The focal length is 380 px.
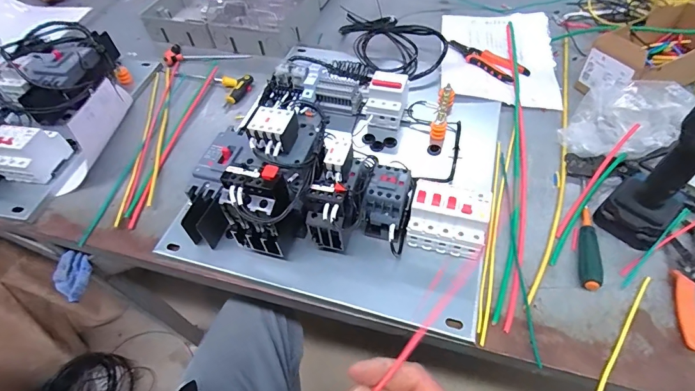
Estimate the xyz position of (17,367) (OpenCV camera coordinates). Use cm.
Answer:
(-79.9, 41.7, 92.3)

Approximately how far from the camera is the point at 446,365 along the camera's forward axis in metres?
0.946

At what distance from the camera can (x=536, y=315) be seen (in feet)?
1.465

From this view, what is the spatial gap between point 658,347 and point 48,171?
33.55 inches

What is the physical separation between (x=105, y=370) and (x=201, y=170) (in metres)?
0.835

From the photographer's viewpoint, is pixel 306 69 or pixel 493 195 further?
pixel 306 69

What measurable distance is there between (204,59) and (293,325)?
1.841 feet

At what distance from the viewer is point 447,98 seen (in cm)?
62.4

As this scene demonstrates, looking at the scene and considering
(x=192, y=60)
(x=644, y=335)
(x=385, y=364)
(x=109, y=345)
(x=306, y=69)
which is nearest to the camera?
(x=385, y=364)

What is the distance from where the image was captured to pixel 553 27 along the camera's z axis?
800 mm

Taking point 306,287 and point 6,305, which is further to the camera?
point 6,305

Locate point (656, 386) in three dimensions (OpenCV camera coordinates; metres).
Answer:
(0.319, 0.197, 0.394)

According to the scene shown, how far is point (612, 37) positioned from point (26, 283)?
4.201 feet

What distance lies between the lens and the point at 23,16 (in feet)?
3.169

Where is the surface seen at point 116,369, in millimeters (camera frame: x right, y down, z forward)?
(-589, 444, 972)

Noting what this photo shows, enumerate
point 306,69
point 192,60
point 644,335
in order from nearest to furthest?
point 644,335
point 306,69
point 192,60

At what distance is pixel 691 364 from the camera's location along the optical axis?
405 mm

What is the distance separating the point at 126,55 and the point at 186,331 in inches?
27.41

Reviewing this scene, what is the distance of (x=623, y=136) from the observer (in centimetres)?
56.7

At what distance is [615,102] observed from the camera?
567mm

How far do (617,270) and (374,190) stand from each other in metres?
0.314

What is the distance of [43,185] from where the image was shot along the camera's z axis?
1.951 feet

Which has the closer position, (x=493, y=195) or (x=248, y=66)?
(x=493, y=195)
